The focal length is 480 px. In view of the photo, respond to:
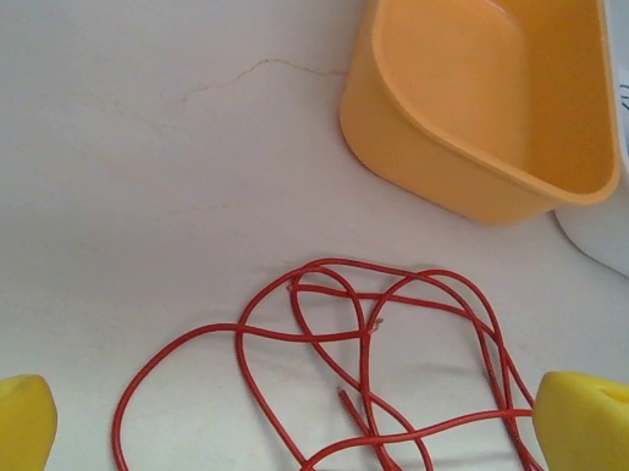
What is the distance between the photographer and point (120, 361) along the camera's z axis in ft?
0.64

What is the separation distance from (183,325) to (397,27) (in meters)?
0.26

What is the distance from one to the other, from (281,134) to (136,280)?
0.382ft

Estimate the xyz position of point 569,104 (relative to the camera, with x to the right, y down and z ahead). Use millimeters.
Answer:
(172, -89, 329)

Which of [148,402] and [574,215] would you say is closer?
[148,402]

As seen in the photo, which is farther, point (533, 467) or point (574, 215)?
point (574, 215)

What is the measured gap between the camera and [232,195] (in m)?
0.24

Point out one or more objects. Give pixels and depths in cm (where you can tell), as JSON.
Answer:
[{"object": "red cable", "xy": [297, 334]}, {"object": "orange tray", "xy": [480, 61], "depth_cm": 37.2}]

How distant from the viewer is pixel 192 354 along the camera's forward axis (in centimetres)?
20.8

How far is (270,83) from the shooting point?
283 millimetres

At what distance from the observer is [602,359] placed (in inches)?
12.13

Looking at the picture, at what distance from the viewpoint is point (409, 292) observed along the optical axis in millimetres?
268

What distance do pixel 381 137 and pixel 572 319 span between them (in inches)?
6.81

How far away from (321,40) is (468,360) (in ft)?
0.71

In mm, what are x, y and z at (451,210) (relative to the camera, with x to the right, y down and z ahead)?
(84, -16, 302)

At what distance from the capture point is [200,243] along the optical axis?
0.23 metres

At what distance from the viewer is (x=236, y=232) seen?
0.24 metres

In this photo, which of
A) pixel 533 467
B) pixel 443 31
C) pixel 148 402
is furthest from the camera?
pixel 443 31
